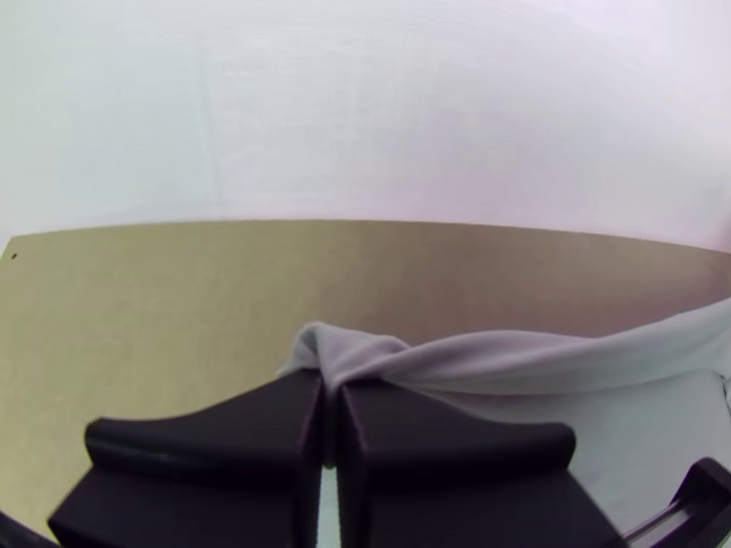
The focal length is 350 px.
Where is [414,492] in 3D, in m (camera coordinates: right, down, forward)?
(0.007, 0.028, 0.039)

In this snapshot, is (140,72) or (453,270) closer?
(140,72)

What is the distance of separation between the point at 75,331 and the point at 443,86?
0.290 m

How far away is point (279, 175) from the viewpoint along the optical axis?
237 millimetres

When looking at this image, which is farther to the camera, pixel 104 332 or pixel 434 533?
pixel 104 332

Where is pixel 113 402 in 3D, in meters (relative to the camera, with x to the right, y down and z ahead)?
(-0.140, 0.073, 0.151)

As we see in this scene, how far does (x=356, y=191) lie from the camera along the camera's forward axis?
260mm

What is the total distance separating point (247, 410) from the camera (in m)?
0.059

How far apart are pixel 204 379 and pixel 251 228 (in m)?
0.116

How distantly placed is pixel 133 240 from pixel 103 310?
6.4 centimetres

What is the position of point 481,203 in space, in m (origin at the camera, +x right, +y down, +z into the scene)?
(0.100, -0.060, 0.284)

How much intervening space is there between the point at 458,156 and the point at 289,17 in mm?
154

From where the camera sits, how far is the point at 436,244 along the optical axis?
25.9cm

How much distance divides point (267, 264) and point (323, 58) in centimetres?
13.7

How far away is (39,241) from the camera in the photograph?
0.206 metres

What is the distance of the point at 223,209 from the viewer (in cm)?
25.1

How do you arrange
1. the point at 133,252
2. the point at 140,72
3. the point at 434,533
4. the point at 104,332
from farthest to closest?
the point at 133,252 → the point at 104,332 → the point at 140,72 → the point at 434,533

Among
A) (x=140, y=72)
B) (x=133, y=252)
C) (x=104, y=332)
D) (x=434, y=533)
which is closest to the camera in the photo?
(x=434, y=533)

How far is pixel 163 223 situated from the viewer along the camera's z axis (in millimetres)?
236

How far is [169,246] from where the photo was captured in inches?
8.80

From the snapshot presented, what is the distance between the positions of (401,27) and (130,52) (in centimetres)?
16.2

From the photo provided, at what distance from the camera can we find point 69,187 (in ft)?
0.644
